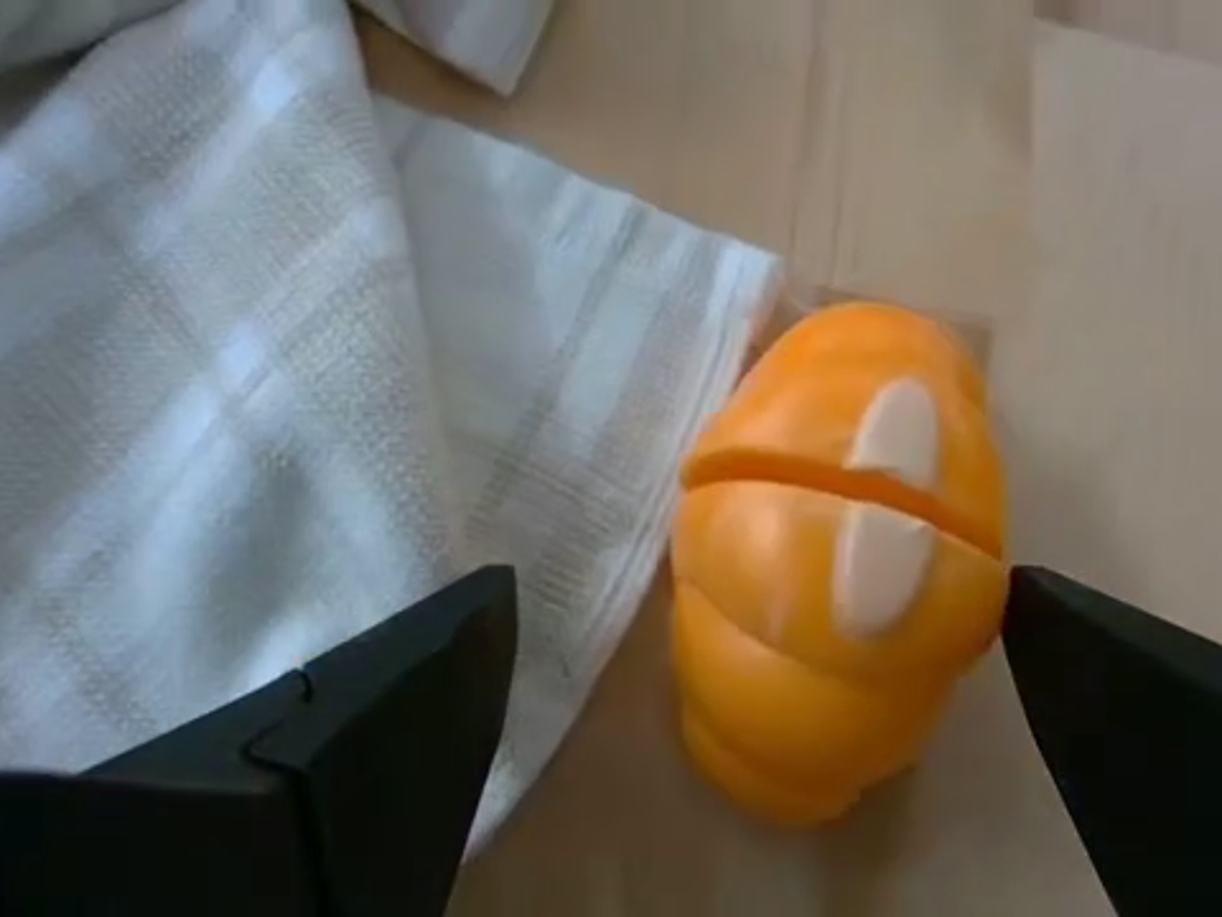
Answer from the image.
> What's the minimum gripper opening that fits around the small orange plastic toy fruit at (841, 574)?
3.9 centimetres.
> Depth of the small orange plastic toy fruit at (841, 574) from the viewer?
9.2 centimetres.
